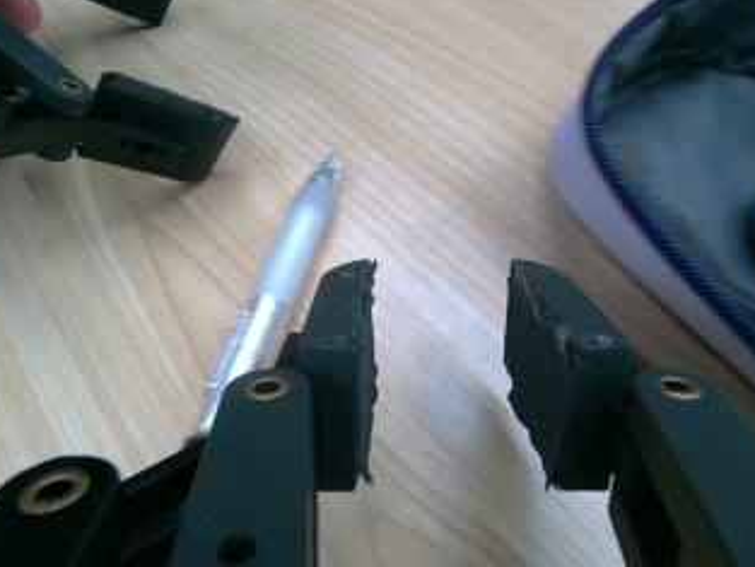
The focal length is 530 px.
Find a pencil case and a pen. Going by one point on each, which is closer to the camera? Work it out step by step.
Pencil case: at (751, 78), depth ≈ 16.6 cm
Pen: at (259, 331), depth ≈ 12.9 cm
Compare the depths: 12.9 < 16.6
Closer to the camera: pen
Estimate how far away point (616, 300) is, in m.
0.138
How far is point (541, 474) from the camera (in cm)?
11.6
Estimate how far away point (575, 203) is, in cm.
13.7
